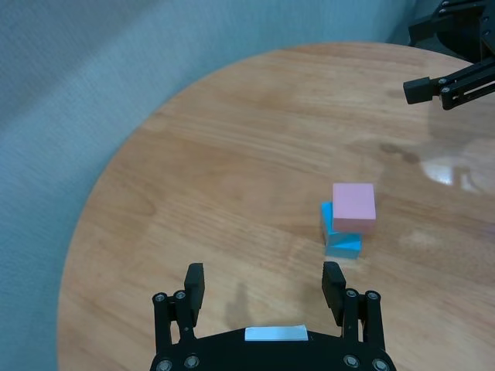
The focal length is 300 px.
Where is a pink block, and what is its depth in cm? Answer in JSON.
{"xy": [354, 212], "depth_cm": 23.3}
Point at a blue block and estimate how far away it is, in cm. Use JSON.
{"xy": [341, 245], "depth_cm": 27.6}
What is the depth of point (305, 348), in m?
0.10
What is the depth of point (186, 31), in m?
0.43
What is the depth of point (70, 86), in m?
0.35
